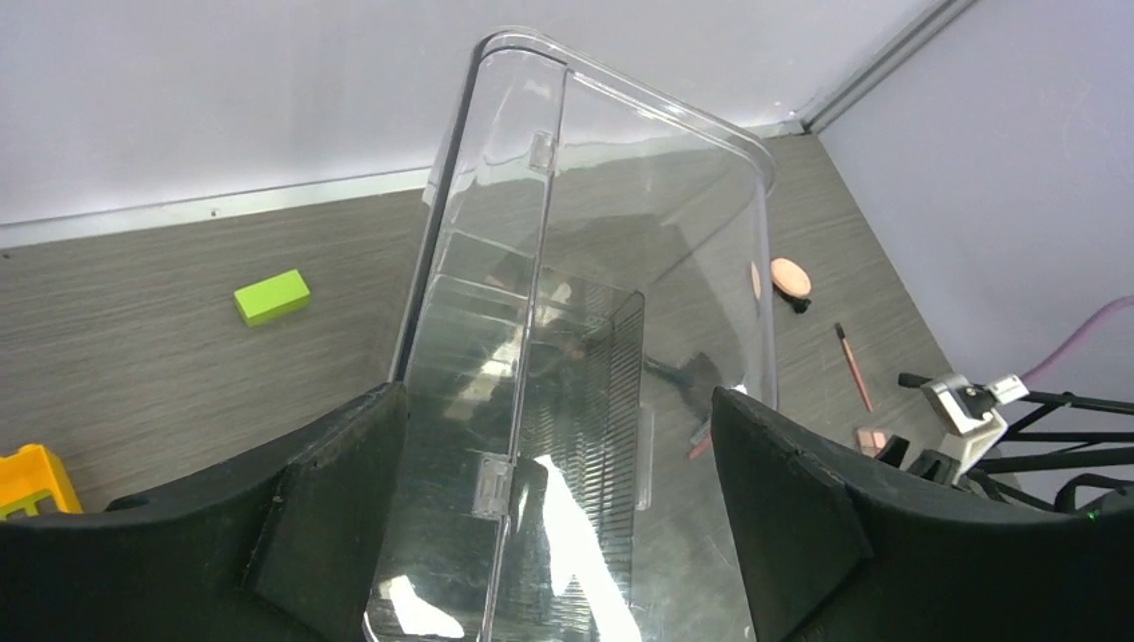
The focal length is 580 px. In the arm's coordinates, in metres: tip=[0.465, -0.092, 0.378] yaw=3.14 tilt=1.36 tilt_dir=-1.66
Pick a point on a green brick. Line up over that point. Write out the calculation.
Green brick: at (273, 297)
Where the gripper would land: (388, 541)
Error right in the picture ~ -0.115 m
Error up in the picture ~ 0.172 m
Picture right, in the arm's axes = (cos(yaw), sin(yaw)) = (cos(3.14), sin(3.14)) = (-1.000, 0.002)
Picture up, in the arm's axes = (-sin(yaw), cos(yaw)) = (-0.002, -1.000)
Move = error right * picture right + error up * picture up = -0.115 * (-1.000, 0.002) + 0.172 * (-0.002, -1.000) = (0.115, -0.172) m
New position = tip + move = (0.465, -0.092) + (0.115, -0.172) = (0.580, -0.264) m
Length of the move = sqrt(0.115**2 + (-0.172)**2) = 0.207 m
Lined up before moving (within 0.02 m)? 0.207 >= 0.02, so no
